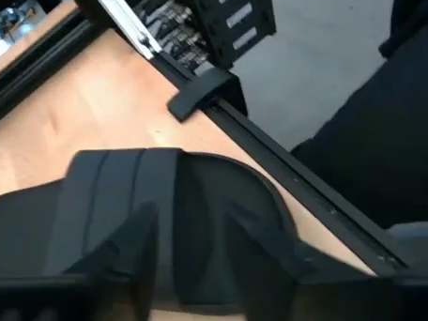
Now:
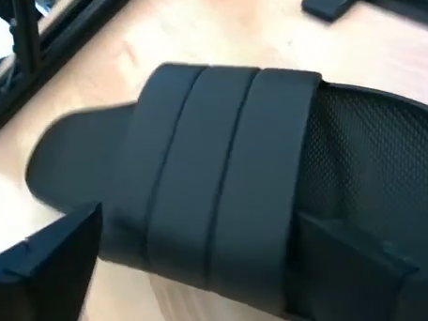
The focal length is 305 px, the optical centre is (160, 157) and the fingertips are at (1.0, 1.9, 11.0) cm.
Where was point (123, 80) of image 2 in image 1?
[45, 144]
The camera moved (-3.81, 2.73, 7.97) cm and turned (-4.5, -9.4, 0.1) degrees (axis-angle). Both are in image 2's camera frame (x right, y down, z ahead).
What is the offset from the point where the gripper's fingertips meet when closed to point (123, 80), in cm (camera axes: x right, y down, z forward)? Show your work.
Same point in image 1: (45, 144)
Lens distortion: small
Corrected for the turn = (45, 144) rotated by (4.5, 9.4, -0.1) degrees = (99, 121)
Disparity in y = 121 - 80 = 41 px
Pixels from centre = 121 - 157 = -36 px
Depth = (focal length · move down - pixels from centre · move ahead) / disparity = (305 · 2.73 - (-36) · 7.97) / 41 = (832.65 - (-286.92)) / 41 = 1119.57 / 41 = 27.3 cm
Right of the camera = (x - centre x) · depth / focal length = (123 - 160) · 27.3 / 305 = -3.3 cm
Down from the camera = (y - centre y) · depth / focal length = (80 - 157) · 27.3 / 305 = -6.9 cm
Offset = (right, down, depth) - fingertips = (-3.3, -6.9, 27.3) - (1.0, 1.9, 11.0) = (-4.3, -8.8, 16.3) cm
Is that point where the fingertips would close? no
